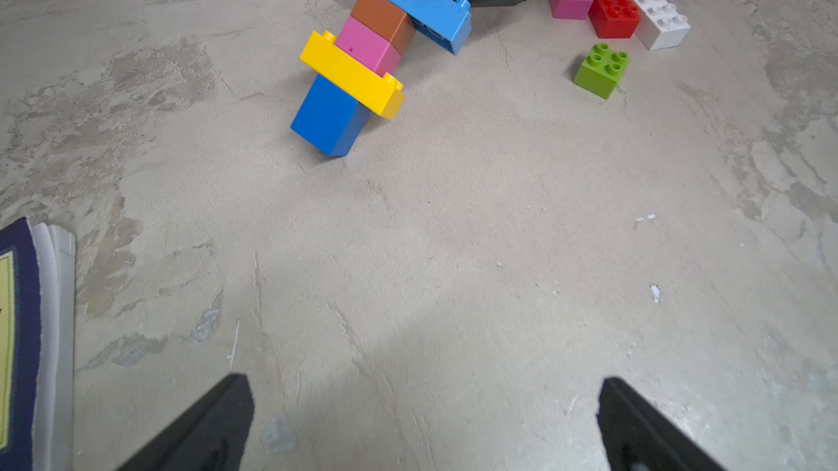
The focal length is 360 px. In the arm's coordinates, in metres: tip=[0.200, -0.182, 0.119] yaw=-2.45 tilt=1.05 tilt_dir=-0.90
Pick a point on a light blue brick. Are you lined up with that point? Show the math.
Light blue brick: at (428, 7)
Going straight down, the gripper lands at: (420, 417)
Error right in the picture ≈ 0.001 m
Error up in the picture ≈ 0.198 m
Picture right, in the arm's axes = (cos(yaw), sin(yaw)) = (cos(-2.45), sin(-2.45)) = (-0.770, -0.638)
Picture up, in the arm's axes = (-sin(yaw), cos(yaw)) = (0.638, -0.770)
Move = error right × picture right + error up × picture up = 0.001 × (-0.770, -0.638) + 0.198 × (0.638, -0.770) = (0.126, -0.153) m
New position = tip + move = (0.200, -0.182) + (0.126, -0.153) = (0.326, -0.335) m
Length of the move = √(0.126² + (-0.153)²) = 0.198 m
Lined up (within 0.02 m)? 0.198 ≥ 0.02, so no
